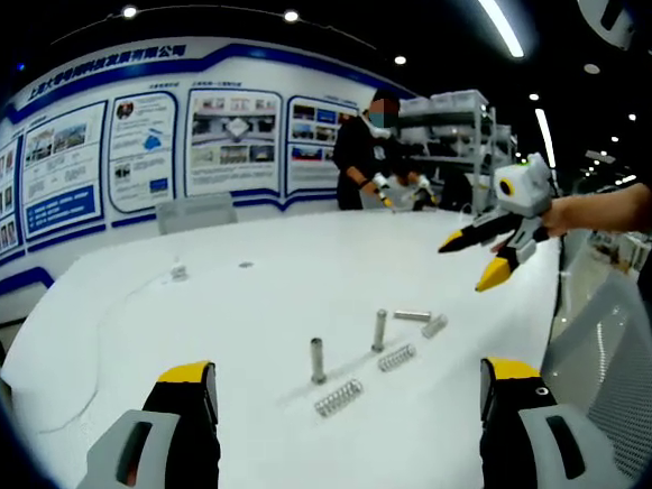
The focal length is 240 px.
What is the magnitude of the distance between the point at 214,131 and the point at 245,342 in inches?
83.94

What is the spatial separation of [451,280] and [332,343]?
1.059ft

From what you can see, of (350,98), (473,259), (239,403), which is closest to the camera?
(239,403)

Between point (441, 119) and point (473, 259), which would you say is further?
point (441, 119)

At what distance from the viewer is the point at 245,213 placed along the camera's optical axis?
222.5 centimetres

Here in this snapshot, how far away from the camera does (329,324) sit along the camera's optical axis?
0.336 metres

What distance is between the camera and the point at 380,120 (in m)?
1.399

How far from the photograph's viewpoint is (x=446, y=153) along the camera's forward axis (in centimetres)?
211.3

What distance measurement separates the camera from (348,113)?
2.545 m

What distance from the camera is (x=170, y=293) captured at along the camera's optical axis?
406mm

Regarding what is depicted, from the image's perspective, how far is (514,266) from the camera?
190mm

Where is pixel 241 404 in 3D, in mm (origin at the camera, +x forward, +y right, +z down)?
(191, -89, 160)

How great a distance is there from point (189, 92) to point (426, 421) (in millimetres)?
2479

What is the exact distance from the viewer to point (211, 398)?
7.6 cm

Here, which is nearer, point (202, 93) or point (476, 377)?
point (476, 377)

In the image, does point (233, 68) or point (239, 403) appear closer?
point (239, 403)

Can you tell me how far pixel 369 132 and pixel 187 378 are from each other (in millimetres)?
1623

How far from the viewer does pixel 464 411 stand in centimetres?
16.6

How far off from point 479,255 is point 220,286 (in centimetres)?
72.9

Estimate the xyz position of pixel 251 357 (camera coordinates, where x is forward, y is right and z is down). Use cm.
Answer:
(26.4, -9.5, 13.9)

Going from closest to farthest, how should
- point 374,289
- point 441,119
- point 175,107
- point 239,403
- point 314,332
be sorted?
point 239,403 < point 314,332 < point 374,289 < point 175,107 < point 441,119

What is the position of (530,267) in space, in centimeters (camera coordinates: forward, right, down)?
(52.4, 61.9, 6.5)

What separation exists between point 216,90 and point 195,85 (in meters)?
0.212
